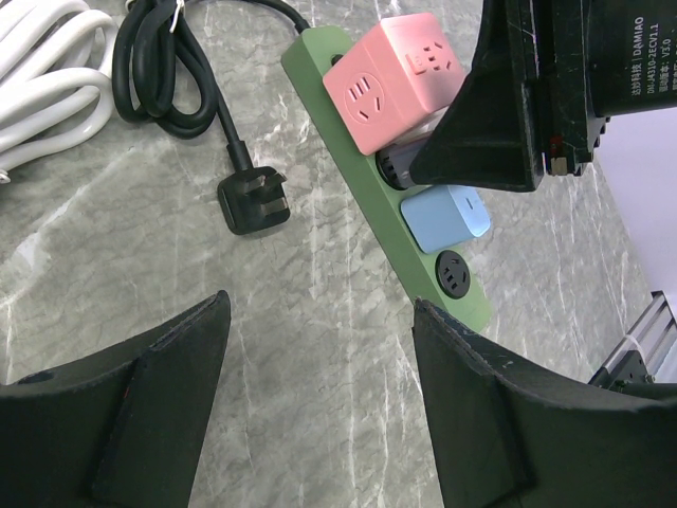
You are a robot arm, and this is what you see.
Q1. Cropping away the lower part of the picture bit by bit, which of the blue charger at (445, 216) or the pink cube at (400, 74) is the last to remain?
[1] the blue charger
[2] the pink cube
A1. 2

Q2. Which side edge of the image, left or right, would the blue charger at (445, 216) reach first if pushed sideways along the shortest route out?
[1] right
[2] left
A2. 1

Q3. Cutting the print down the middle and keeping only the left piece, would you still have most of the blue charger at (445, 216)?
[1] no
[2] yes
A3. 1

